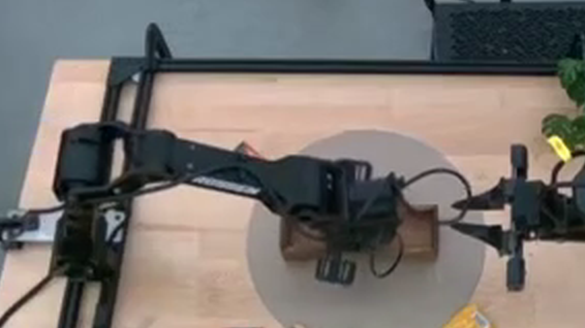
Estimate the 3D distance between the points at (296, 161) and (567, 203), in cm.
32.8
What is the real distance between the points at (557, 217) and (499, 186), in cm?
7.7
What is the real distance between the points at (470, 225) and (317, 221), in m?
0.188
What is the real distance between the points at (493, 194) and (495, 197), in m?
0.004
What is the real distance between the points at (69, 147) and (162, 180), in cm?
10.3
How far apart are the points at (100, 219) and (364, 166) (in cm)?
38.1
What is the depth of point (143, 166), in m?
0.691
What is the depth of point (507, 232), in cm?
80.1
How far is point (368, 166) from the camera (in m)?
0.971
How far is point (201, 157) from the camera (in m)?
0.726
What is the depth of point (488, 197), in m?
0.814
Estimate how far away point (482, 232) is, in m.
0.800
